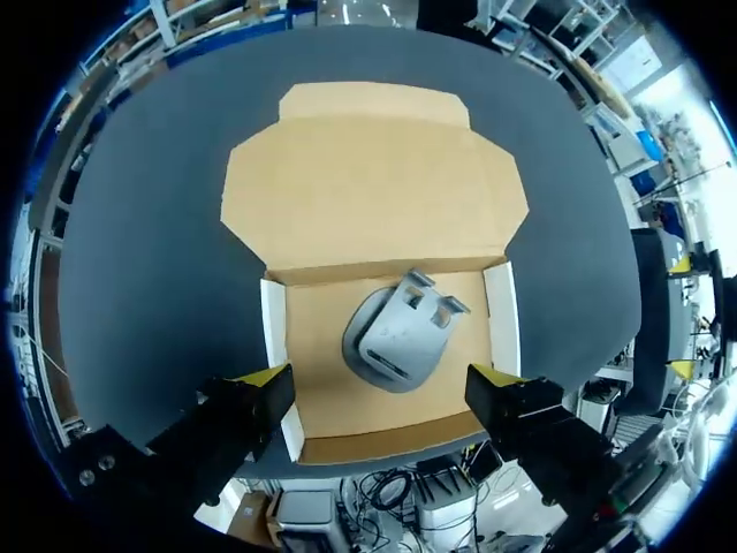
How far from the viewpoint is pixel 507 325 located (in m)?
0.198

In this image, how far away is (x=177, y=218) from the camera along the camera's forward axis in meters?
0.185

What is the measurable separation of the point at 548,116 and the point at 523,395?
0.514 meters

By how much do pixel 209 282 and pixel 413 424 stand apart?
0.232 meters

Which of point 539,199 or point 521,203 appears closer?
point 521,203

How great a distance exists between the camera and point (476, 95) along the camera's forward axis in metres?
0.266

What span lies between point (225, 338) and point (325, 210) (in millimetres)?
143

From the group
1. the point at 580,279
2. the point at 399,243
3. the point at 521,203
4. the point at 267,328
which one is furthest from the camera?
the point at 580,279

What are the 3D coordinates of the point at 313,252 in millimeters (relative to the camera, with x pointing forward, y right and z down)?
(168, -46, -23)

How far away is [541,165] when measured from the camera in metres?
0.266

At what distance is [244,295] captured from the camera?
0.190m

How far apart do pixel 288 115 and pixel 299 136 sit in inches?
1.34

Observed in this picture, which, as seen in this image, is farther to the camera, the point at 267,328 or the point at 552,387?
the point at 267,328

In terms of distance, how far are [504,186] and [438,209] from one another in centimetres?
8.5

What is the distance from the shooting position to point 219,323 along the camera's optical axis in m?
0.183

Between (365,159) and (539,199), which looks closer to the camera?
(365,159)

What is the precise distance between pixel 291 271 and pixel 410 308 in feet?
0.320

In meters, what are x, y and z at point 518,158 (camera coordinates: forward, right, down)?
(0.258, 0.191, -0.173)

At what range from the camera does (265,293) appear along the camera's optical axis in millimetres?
154

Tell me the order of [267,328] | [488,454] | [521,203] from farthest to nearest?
[488,454] > [521,203] > [267,328]

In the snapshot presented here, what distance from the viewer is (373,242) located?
175 millimetres

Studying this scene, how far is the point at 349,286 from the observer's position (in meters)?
0.205

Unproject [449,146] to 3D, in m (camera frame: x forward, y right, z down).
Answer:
(0.195, 0.067, -0.130)
